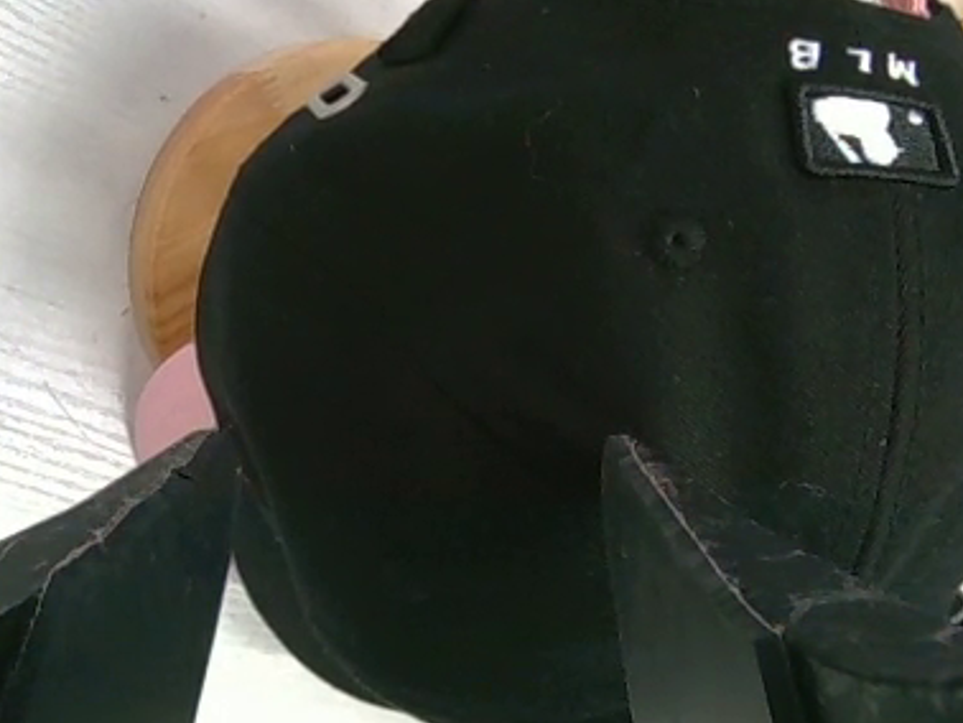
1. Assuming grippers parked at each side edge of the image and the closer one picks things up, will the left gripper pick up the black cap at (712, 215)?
no
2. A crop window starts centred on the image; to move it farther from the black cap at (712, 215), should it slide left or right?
left
